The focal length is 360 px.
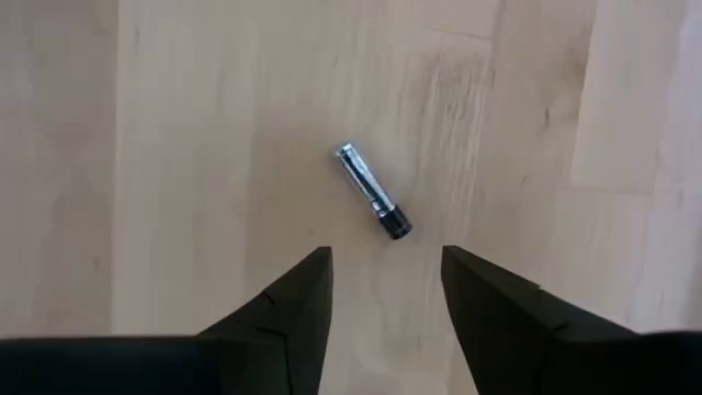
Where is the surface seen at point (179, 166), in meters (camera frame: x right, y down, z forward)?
(-0.061, -0.012, 0.123)

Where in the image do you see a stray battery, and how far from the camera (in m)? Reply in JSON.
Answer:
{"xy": [373, 206], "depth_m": 0.138}

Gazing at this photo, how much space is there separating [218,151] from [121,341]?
9.9 cm

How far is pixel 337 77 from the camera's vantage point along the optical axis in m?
0.131

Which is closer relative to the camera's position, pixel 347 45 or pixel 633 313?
pixel 347 45

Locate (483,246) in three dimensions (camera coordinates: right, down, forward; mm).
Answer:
(55, 20, 152)

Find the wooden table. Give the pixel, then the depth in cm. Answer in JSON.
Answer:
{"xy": [166, 131], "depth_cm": 12.1}

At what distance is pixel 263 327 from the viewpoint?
60 millimetres

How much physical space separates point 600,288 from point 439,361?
0.284 ft

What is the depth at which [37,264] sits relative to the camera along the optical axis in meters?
0.118

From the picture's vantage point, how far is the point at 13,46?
0.359 feet

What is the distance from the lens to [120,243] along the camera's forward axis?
0.122m

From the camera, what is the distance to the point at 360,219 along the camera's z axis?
139 mm

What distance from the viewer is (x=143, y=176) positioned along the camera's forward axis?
0.121m

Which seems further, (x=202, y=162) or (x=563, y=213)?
(x=563, y=213)

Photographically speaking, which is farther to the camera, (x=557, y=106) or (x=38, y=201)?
(x=557, y=106)

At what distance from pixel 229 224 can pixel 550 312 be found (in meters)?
0.104

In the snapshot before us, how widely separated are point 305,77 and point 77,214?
91 mm

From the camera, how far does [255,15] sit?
4.82 inches
